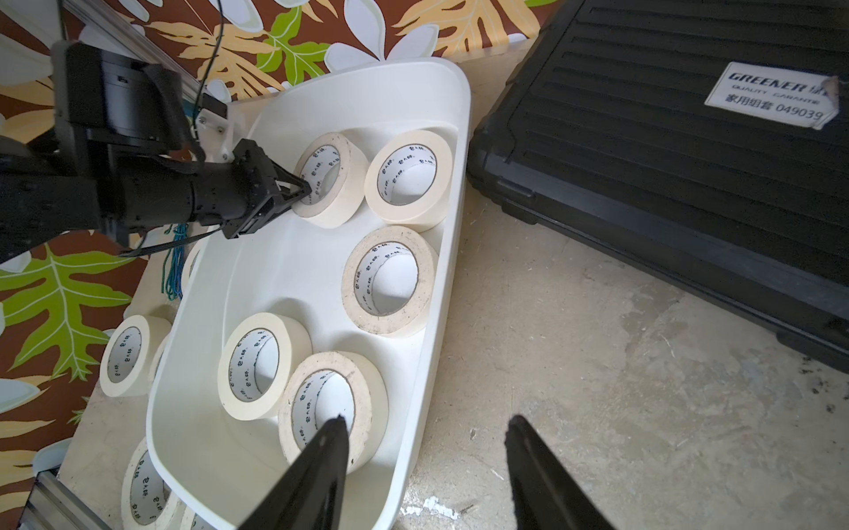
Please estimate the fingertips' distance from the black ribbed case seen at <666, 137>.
Roughly 0.272 metres
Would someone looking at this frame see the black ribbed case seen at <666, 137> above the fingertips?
Yes
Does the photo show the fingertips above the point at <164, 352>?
No
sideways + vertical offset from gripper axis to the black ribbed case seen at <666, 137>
Right by 0.187 metres, up by 0.067 metres
